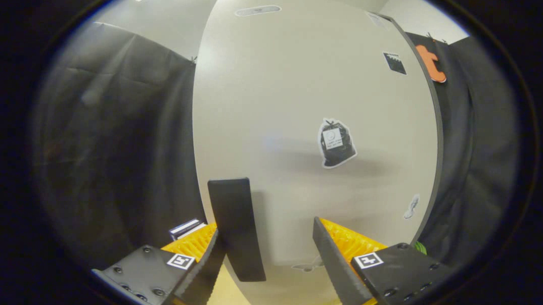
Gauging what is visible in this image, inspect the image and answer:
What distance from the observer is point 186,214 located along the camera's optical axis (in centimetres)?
74.7

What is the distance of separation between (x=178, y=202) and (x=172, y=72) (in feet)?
2.675

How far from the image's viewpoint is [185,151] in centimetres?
81.6

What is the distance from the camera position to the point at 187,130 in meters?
0.841

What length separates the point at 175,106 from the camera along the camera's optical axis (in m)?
0.763

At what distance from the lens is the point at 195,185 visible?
0.836 metres

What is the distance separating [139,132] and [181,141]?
261 millimetres

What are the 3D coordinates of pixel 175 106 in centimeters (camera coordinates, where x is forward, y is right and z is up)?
(76.1, -52.4, 28.5)

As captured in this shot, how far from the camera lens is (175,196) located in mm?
719

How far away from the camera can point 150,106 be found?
0.618 metres

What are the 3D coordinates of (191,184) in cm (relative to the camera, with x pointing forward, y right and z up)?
(82.0, -43.8, -19.9)

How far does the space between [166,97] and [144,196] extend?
1.870 ft

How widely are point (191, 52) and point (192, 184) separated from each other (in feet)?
3.343

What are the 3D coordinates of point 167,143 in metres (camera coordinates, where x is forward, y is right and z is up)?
(0.720, -0.525, 0.056)

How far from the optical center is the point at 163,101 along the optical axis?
2.254 feet

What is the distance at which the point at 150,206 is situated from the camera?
0.585 meters

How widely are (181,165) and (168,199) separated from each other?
0.712 ft
